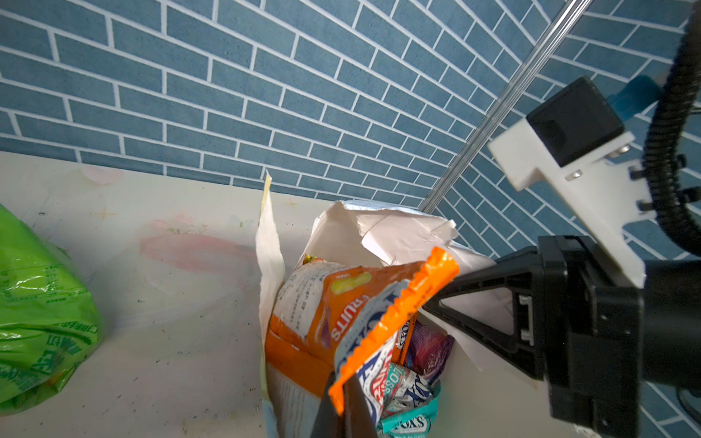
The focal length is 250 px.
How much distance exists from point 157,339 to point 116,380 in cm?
4.6

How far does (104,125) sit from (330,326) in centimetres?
51.5

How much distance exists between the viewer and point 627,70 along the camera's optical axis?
1.685ft

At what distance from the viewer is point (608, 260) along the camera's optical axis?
12.4cm

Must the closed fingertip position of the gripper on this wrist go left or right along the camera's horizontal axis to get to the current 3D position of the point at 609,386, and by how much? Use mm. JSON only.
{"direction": "right", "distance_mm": 117}

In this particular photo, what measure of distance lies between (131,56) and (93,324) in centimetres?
36.1

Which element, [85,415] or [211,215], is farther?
[211,215]

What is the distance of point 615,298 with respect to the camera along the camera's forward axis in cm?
10.3

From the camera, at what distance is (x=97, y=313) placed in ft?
0.73

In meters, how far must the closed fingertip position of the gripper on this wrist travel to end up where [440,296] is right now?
0.11

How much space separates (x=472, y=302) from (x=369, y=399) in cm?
11.6

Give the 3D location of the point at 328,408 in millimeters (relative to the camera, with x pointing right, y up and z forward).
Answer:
(-4, -48, 72)

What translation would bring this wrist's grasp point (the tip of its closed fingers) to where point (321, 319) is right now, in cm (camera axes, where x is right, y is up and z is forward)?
(-0.9, 1.5, 1.3)

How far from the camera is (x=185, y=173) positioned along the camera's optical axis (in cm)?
49.4

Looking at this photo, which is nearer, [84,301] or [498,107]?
[84,301]

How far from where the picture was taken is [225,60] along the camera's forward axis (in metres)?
0.40

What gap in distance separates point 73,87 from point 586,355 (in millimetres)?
604

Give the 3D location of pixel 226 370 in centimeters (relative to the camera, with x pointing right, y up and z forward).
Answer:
(-13.7, -15.0, 29.2)

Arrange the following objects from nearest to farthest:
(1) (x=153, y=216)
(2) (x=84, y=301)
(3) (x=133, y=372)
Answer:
(2) (x=84, y=301) < (3) (x=133, y=372) < (1) (x=153, y=216)

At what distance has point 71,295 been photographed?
0.667 ft

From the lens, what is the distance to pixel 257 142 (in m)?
0.52

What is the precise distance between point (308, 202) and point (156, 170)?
1.015 feet

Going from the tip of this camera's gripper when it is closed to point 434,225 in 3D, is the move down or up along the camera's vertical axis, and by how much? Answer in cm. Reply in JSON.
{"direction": "up", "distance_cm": 5.6}

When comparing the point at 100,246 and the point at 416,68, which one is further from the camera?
the point at 416,68

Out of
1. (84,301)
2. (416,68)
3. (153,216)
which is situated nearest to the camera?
(84,301)

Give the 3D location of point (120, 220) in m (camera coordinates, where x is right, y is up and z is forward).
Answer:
(-0.325, 0.021, 0.359)

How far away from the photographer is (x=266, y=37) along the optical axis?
0.40 m
